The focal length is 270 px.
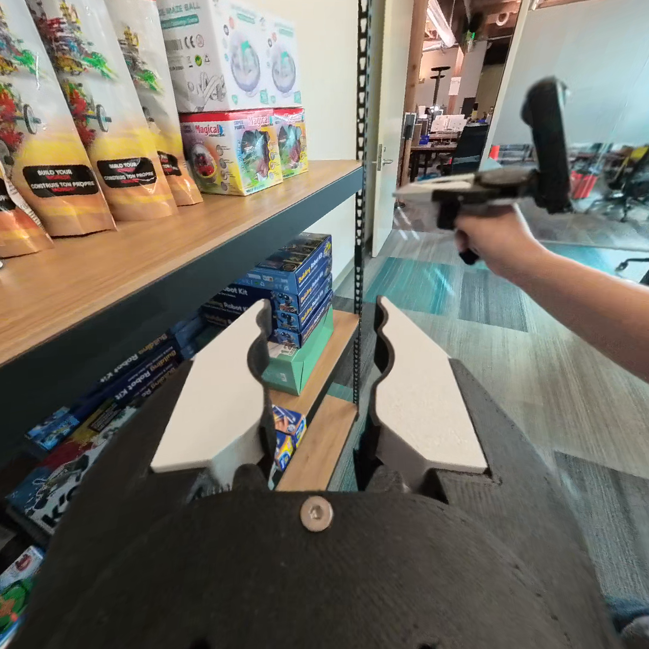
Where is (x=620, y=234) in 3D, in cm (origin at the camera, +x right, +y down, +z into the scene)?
(339.3, -103.2, 311.8)

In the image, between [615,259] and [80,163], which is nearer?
[80,163]

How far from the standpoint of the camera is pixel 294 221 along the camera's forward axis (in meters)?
0.471

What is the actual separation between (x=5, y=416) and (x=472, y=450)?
0.935 feet

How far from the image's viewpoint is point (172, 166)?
17.46 inches

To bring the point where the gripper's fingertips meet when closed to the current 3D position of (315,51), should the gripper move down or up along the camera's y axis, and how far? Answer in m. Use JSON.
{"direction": "up", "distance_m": 1.394}

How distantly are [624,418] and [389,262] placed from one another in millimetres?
2054

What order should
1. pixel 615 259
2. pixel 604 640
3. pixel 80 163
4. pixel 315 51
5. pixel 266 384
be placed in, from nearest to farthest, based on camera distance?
pixel 604 640, pixel 80 163, pixel 266 384, pixel 315 51, pixel 615 259

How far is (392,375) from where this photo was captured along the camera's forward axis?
0.086 meters

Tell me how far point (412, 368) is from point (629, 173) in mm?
4917

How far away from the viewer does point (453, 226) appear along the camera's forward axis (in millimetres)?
350

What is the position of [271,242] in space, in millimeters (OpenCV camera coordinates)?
(-83, -128, 427)

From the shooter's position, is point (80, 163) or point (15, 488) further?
point (15, 488)

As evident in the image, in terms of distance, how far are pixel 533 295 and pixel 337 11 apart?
2.111 m

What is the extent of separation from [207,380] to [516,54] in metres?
3.761

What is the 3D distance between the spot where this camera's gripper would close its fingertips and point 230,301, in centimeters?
63.5

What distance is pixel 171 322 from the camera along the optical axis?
11.46 inches

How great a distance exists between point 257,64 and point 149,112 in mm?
194

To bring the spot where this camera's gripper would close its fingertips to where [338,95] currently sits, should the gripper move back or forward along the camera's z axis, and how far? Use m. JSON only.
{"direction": "forward", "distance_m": 1.613}

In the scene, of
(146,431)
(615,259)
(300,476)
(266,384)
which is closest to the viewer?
(146,431)

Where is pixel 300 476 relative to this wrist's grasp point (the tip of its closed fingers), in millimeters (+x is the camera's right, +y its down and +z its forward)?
(-100, 653, 994)

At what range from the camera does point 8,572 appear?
374 mm

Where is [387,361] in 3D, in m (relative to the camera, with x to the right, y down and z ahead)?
(0.022, 0.013, 0.095)

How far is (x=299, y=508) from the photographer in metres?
0.051

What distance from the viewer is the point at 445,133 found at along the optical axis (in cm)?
419.4

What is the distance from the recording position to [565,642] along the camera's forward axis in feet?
0.122
